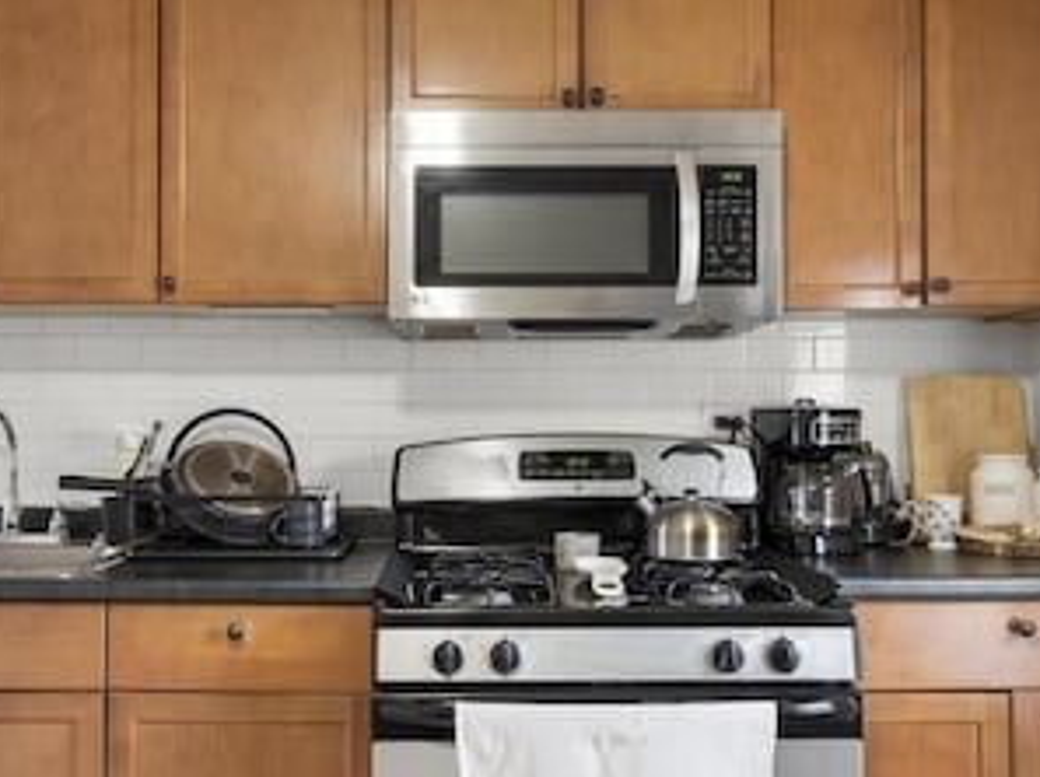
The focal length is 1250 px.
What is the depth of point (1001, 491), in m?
2.814
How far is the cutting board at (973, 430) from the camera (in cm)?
298.2
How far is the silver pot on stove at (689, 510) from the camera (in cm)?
240.8
